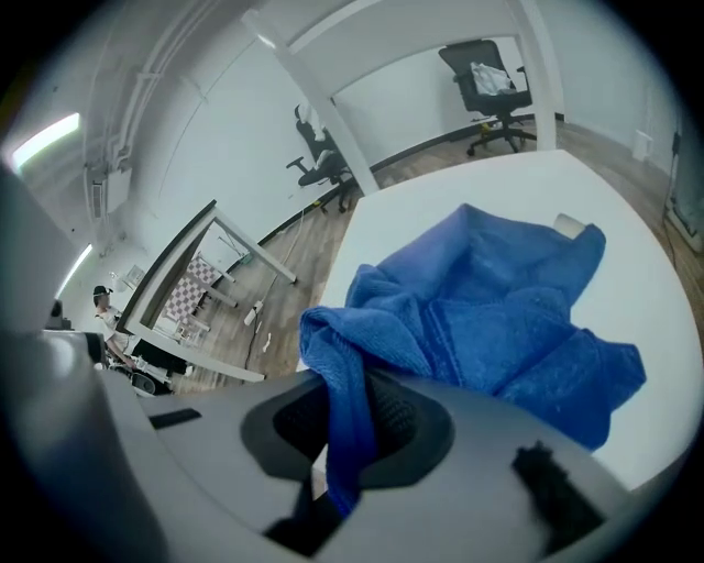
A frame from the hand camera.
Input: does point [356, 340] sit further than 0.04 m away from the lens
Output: yep
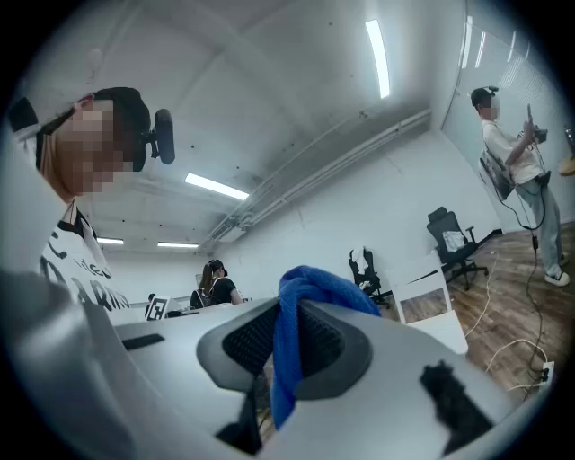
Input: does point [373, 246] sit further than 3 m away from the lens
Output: nope
